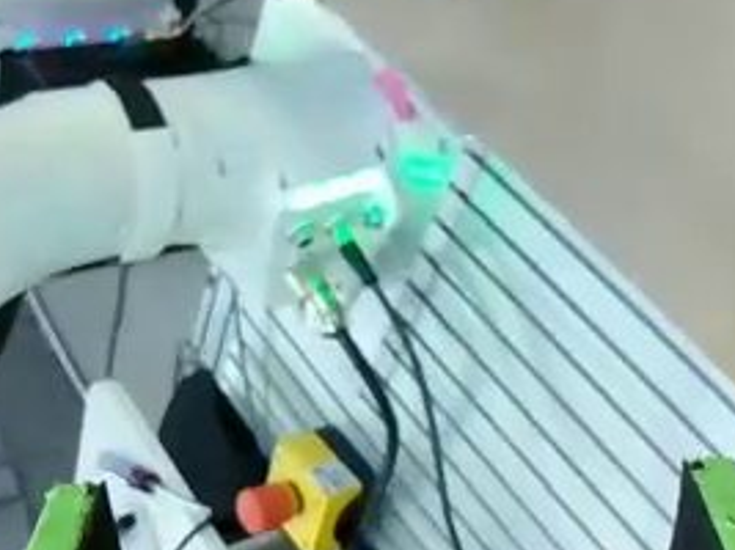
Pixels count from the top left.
Of point column 100, row 463 and point column 1, row 402, the more distant from the viewpoint is point column 1, row 402.
Of point column 395, row 510 and point column 637, row 207, the more distant from the viewpoint is point column 395, row 510.
Of point column 268, row 125 and point column 64, row 23, the more distant from the viewpoint is point column 64, row 23.
Point column 328, row 303 has a depth from the camera of 696 millimetres.
Point column 328, row 303 and point column 637, row 207 sit about 343 millimetres from each other.
From point column 268, row 125 to point column 100, row 463 it is 449 millimetres.
Measured point to point, point column 395, row 510 and point column 1, row 402 are 2929 millimetres apart.
